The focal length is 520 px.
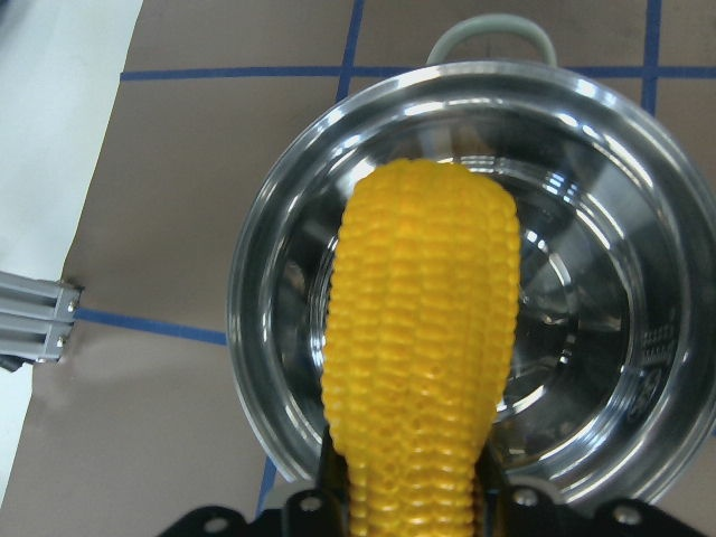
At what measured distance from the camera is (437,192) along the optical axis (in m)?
0.14

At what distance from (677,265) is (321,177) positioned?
0.19 meters

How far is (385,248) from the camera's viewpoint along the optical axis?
0.468ft

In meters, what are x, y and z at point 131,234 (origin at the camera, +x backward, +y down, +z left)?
(-0.465, -0.030, 0.208)

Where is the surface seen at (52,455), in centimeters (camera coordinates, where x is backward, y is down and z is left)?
(-43.5, 15.9, 26.3)

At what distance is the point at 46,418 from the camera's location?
1.457 feet

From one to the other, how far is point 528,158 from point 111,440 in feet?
1.27

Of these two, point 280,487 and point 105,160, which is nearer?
point 280,487

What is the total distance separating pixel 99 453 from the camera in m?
0.42

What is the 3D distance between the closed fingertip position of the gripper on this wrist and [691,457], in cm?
14.9

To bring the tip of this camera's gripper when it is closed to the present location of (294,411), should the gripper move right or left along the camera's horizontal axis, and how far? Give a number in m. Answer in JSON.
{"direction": "left", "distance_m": 0.048}

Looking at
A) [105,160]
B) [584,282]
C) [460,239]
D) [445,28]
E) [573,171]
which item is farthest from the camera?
[105,160]

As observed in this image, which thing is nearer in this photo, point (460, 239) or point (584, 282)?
point (460, 239)

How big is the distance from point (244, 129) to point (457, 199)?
14.06 inches

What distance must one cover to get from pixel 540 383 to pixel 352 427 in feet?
0.72

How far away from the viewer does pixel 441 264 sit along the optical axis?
13.9 centimetres

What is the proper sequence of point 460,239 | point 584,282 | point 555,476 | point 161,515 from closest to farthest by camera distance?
point 460,239, point 555,476, point 584,282, point 161,515

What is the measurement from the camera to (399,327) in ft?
0.45

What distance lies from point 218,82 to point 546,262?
33.6 cm

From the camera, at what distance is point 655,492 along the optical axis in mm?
225

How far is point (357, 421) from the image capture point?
0.14 meters

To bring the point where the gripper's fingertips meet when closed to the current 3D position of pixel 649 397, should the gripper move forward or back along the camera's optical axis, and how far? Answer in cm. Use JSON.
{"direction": "forward", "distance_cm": 8.5}

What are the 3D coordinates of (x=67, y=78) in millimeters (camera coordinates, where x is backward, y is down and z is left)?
(-536, -196, 307)

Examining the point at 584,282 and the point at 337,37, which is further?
the point at 337,37

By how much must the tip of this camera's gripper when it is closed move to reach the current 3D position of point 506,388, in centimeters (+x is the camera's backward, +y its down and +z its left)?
(-17.0, 1.9, -8.0)

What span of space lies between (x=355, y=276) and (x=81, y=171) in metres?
0.46

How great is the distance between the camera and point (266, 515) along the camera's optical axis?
0.380 feet
